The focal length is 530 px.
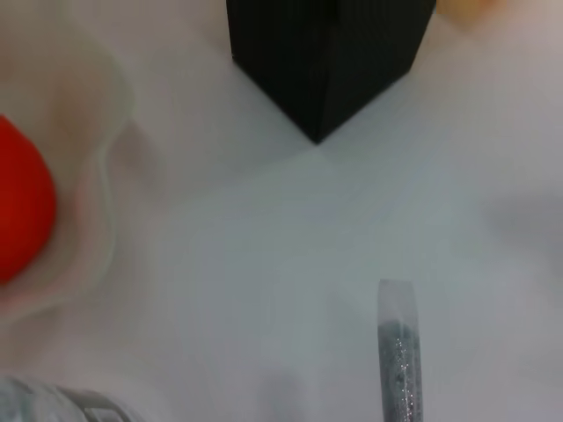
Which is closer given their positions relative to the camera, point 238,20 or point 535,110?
point 238,20

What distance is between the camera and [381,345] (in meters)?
0.241

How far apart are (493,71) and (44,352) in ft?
0.875

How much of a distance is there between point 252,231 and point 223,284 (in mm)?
29

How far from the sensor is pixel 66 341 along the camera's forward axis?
24.0 cm

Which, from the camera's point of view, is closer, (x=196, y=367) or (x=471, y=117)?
(x=196, y=367)

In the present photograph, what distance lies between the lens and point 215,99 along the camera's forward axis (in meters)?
0.285

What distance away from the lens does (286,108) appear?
0.276 meters

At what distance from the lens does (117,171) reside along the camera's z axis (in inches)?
10.61

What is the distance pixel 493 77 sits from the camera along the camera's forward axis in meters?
0.294

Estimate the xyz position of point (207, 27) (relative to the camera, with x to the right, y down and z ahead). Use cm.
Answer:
(-3.8, -10.4, 30.2)

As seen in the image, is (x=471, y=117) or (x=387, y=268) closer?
(x=387, y=268)

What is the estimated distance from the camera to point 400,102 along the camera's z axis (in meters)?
0.286

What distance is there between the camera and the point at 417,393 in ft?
0.766

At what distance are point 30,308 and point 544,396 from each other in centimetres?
23.1

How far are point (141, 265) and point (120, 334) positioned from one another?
32 millimetres

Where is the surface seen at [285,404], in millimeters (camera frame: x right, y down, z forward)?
(4, 83, 232)

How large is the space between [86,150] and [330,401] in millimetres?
166

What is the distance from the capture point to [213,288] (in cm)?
24.9

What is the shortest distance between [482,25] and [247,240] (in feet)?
0.605

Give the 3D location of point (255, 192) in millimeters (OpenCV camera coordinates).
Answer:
(-10, -10, 266)
